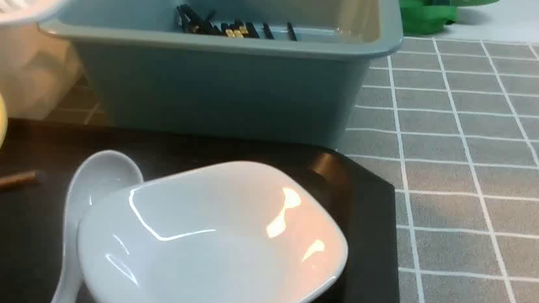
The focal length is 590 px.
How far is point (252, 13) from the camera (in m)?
0.614
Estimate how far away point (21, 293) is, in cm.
30.8
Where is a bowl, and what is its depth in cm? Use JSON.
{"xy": [212, 246], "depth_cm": 33.0}
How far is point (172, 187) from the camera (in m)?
0.339
